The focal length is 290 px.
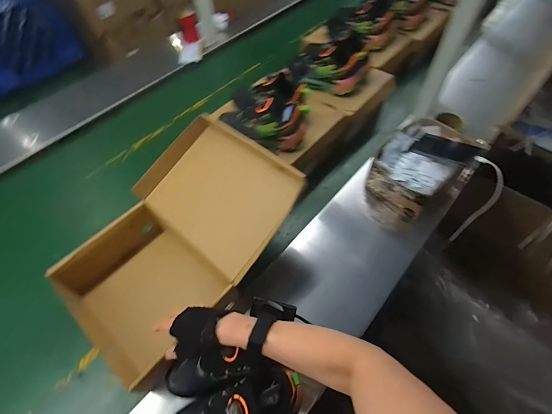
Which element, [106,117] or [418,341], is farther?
[106,117]

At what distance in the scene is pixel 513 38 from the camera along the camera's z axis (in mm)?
1226

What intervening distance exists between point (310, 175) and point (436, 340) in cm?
55.6

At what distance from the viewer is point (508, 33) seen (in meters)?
1.241

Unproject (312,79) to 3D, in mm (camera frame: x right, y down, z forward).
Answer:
(107, -378, 872)

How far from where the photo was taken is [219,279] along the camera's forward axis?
668mm

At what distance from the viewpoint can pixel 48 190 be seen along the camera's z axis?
2.856ft

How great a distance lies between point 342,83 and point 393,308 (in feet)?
2.168

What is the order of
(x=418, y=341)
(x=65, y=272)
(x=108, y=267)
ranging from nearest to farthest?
(x=65, y=272), (x=108, y=267), (x=418, y=341)

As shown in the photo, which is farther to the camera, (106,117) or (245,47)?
(245,47)

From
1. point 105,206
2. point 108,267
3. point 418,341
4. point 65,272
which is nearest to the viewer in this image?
point 65,272

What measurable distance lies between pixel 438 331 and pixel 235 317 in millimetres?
635

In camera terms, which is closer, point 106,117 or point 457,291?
point 457,291

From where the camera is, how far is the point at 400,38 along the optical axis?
100.3cm

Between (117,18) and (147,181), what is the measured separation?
7.153 ft

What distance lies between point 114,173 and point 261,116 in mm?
534

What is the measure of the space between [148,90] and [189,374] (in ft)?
3.247

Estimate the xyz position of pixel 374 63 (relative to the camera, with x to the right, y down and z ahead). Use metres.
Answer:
(0.312, -0.454, 0.937)

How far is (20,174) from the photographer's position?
88.2 cm

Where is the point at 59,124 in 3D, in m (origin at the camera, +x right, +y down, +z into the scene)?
(-0.800, -0.306, 1.089)

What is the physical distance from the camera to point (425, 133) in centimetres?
78.6

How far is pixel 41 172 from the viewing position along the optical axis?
2.889ft

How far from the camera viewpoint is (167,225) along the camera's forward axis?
70.3cm
